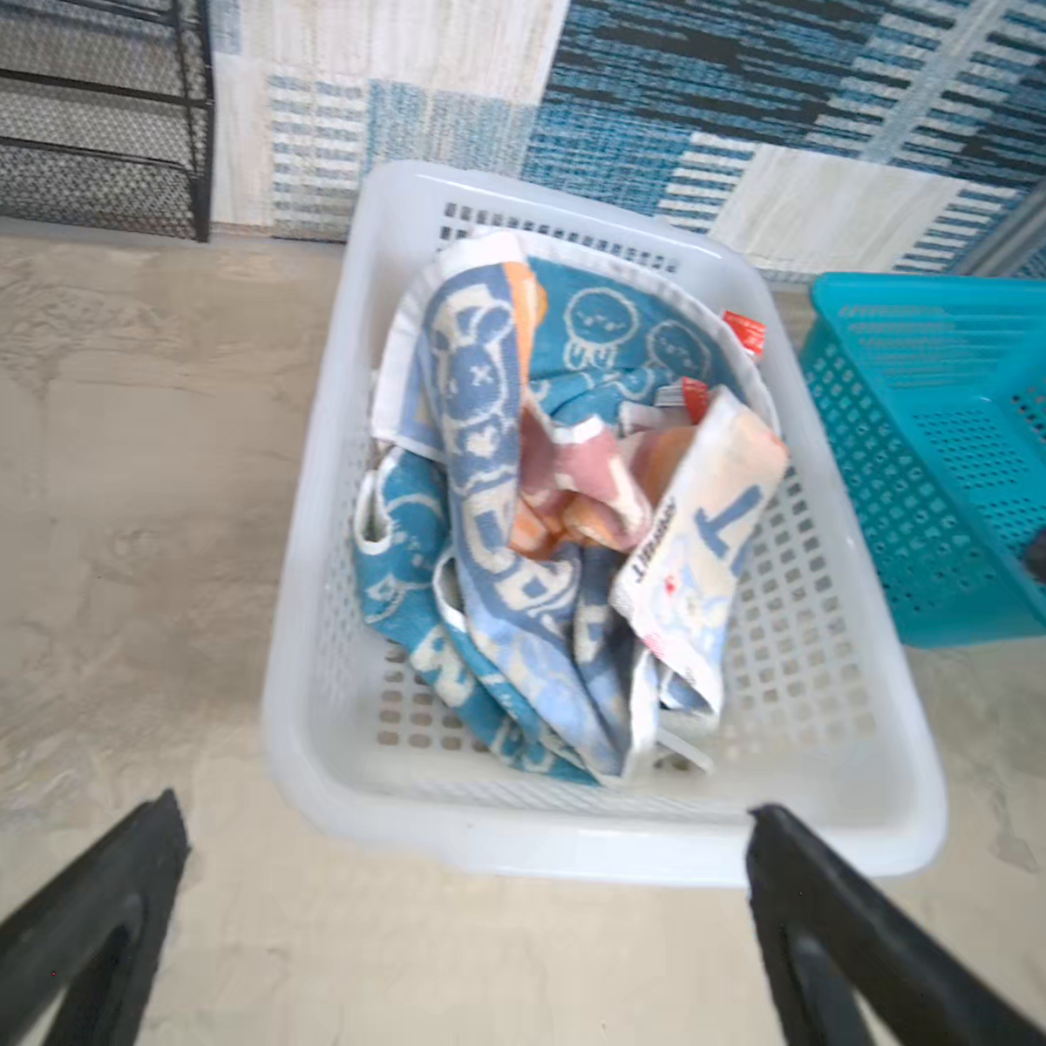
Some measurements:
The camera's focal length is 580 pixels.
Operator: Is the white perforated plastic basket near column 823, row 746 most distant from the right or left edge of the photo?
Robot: left
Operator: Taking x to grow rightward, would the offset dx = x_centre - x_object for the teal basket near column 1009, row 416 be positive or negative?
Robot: negative
